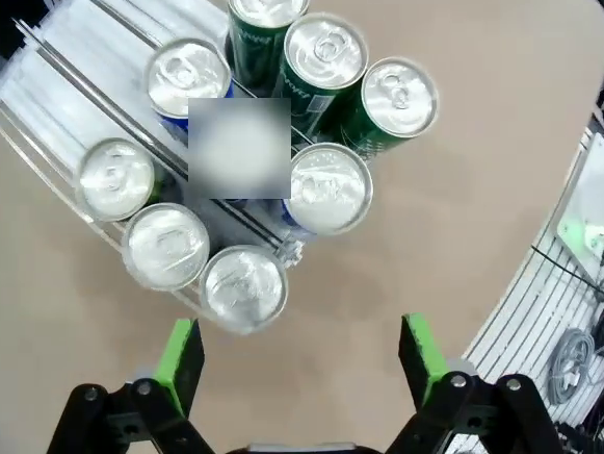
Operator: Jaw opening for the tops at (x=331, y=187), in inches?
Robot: roughly 2 inches
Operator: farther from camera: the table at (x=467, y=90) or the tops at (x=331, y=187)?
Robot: the table
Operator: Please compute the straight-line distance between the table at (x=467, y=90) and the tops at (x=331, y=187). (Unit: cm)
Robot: roughly 27 centimetres
